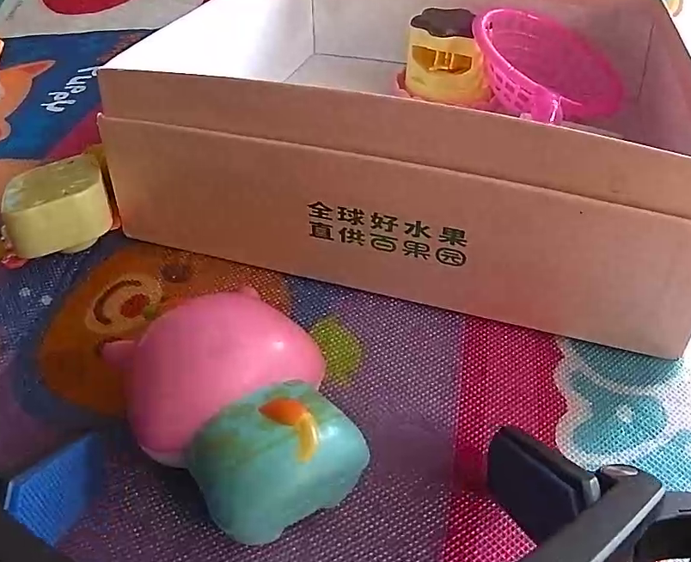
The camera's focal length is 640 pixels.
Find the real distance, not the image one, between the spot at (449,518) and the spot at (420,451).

2.1 centimeters

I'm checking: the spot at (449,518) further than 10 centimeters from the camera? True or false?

true

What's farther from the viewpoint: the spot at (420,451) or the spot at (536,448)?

the spot at (420,451)

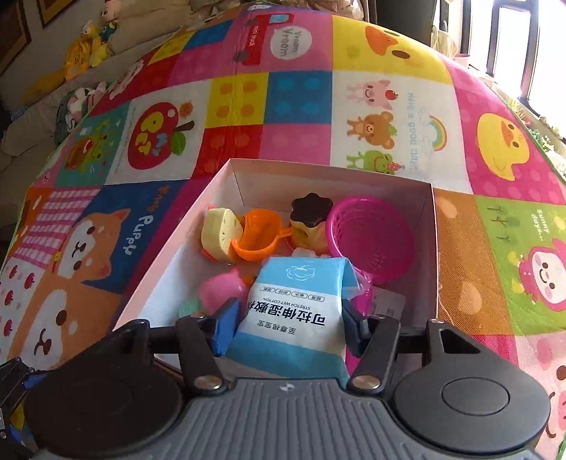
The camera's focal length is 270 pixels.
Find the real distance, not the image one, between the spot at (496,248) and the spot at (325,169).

22.2 centimeters

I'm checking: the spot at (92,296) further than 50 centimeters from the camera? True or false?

false

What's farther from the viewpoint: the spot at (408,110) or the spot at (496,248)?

the spot at (408,110)

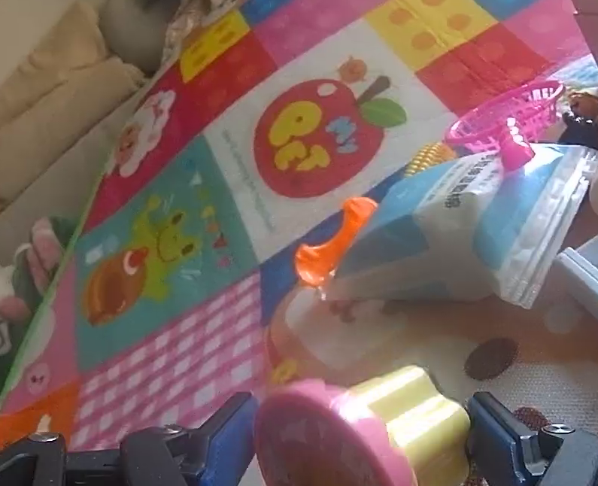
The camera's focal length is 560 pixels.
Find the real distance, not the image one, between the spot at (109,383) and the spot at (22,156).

95.0 centimeters

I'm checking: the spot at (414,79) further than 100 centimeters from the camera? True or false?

false

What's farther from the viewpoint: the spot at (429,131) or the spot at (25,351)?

the spot at (25,351)

